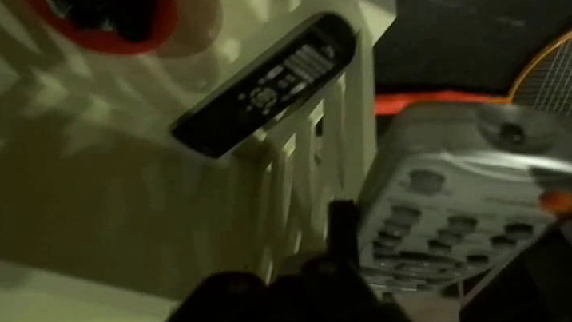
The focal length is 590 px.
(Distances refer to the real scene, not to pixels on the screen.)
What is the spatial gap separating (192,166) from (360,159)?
0.27 metres

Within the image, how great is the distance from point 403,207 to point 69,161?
53.2 cm

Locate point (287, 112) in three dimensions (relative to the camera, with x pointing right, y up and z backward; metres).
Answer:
(0.002, 0.052, -0.624)

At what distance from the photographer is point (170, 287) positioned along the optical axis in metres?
0.59

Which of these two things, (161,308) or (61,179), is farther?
(61,179)

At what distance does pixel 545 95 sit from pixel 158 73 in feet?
1.53

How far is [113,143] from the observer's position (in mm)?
639

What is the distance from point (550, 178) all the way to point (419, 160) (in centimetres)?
2.6

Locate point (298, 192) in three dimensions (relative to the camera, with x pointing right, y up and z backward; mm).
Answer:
(13, -31, -566)

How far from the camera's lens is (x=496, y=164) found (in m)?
0.11

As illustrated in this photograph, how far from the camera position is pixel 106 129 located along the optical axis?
2.116ft

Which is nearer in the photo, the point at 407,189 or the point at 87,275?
the point at 407,189

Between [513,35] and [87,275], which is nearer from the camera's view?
[87,275]

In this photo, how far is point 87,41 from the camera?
517 millimetres

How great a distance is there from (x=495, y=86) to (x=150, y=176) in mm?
426

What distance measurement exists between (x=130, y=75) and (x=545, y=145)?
1.822ft

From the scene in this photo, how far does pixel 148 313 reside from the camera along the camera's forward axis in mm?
310

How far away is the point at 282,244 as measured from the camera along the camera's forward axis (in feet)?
1.85

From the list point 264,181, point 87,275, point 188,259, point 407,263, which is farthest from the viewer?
point 264,181

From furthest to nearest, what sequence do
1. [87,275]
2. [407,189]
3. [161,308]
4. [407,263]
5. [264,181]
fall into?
[264,181], [87,275], [161,308], [407,263], [407,189]

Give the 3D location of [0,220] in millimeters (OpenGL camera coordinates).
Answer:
(-251, -53, -543)

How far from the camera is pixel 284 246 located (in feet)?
1.83

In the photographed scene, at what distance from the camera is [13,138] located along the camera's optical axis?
1.940 ft
